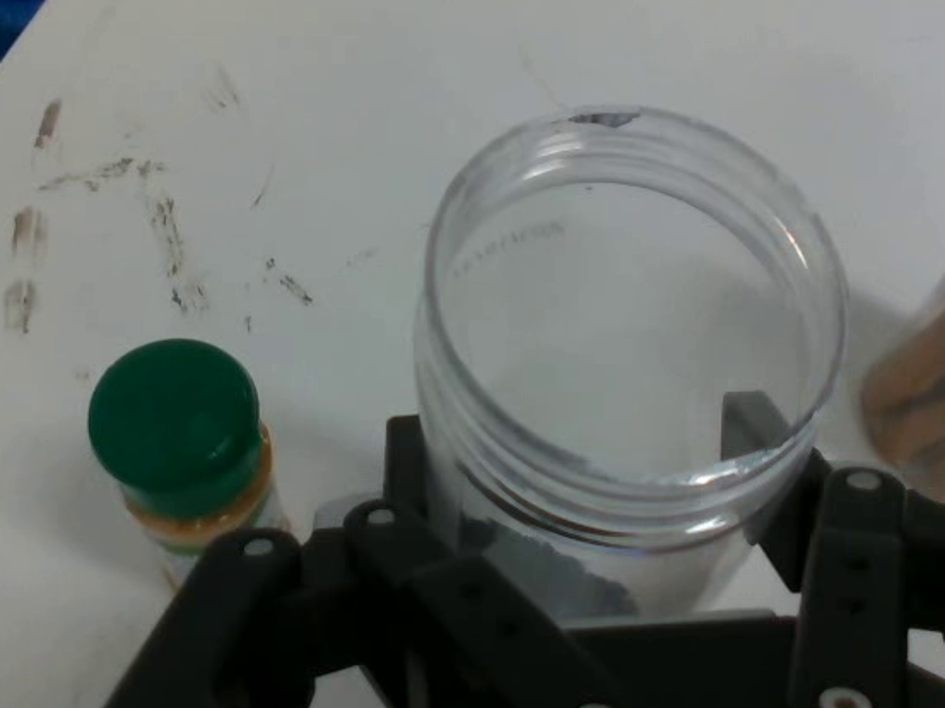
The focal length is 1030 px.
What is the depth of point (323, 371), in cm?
34.5
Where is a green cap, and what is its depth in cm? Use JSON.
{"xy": [171, 418], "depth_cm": 22.0}
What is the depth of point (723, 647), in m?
0.114
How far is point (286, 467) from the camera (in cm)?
32.7
